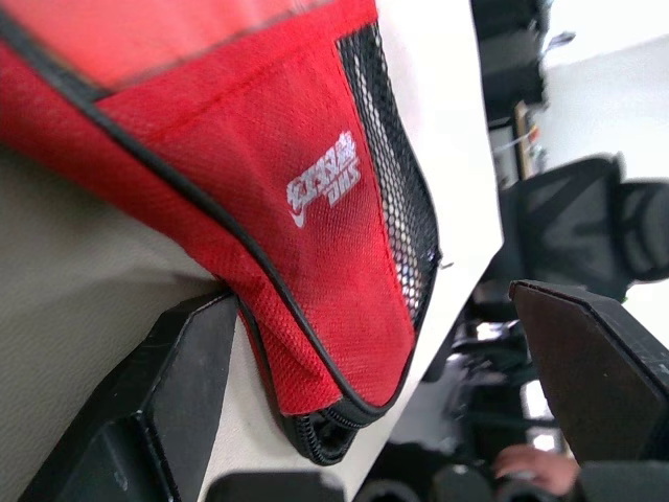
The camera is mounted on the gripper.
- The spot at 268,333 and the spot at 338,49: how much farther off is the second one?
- 2.2 cm
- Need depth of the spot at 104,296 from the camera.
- 8.0 cm
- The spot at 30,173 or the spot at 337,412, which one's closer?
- the spot at 30,173
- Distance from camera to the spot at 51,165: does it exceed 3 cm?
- yes
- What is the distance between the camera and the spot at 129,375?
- 6.3 cm
